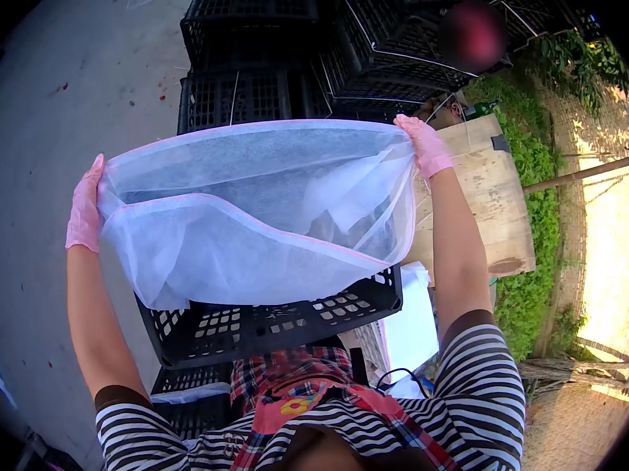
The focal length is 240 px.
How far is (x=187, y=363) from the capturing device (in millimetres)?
329

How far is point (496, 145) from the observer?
85.7 centimetres

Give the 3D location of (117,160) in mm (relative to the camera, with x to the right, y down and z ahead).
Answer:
(-321, -129, 285)

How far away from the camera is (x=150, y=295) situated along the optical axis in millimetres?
313

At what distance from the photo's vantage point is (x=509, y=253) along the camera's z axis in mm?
861

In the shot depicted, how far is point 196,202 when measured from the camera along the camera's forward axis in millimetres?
342

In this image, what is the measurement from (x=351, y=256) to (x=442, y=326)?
0.565 feet

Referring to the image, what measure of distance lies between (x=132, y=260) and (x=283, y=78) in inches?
36.11

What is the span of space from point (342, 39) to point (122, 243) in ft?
2.76

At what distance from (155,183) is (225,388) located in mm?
666

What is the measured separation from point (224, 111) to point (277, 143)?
0.65 meters

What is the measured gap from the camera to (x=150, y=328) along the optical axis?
12.32 inches

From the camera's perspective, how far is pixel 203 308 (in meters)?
0.58

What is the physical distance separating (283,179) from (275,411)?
14.99 inches

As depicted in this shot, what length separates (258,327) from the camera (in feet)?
1.46

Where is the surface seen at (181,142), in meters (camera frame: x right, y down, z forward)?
(-0.207, -0.150, 0.318)

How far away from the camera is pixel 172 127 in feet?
3.38

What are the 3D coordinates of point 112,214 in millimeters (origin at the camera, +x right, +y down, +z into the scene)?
(-305, -36, 271)
